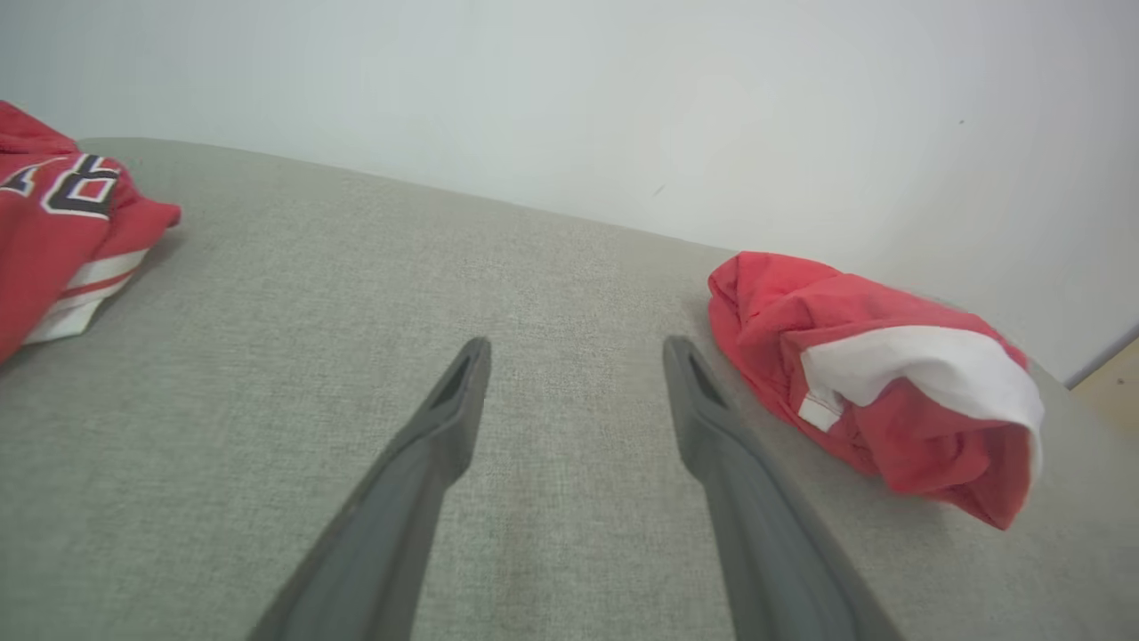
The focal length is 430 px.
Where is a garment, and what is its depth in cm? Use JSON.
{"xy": [879, 368], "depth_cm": 17.6}
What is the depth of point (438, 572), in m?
0.16
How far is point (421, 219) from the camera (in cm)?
32.9
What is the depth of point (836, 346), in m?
0.19
